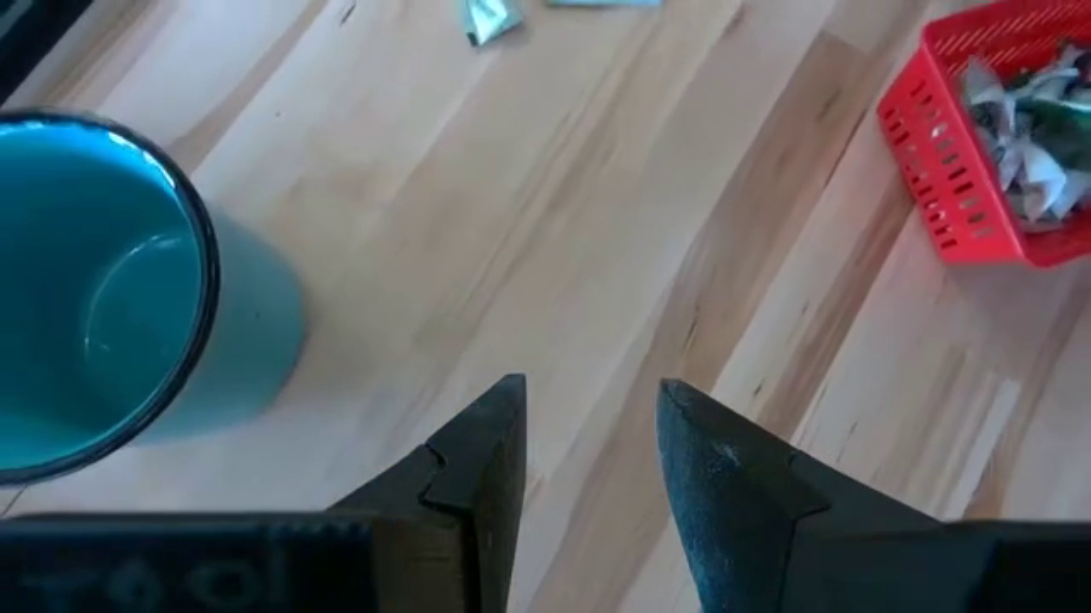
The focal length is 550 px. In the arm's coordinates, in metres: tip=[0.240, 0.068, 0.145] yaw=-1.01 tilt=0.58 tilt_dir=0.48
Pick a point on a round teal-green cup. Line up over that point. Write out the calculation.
Round teal-green cup: at (103, 292)
Where the gripper would land: (556, 425)
Error right in the picture ≈ -0.199 m
Error up in the picture ≈ 0.057 m
Picture right, in the arm's axes = (cos(yaw), sin(yaw)) = (cos(-1.01), sin(-1.01)) = (0.532, -0.847)
Picture up, in the arm's axes = (-sin(yaw), cos(yaw)) = (0.847, 0.532)
Move = error right × picture right + error up × picture up = -0.199 × (0.532, -0.847) + 0.057 × (0.847, 0.532) = (-0.058, 0.199) m
New position = tip + move = (0.240, 0.068) + (-0.058, 0.199) = (0.182, 0.267) m
Distance to move = √((-0.058)² + 0.199²) = 0.207 m
Lined up before the move (within 0.02 m)? 0.207 ≥ 0.02, so no
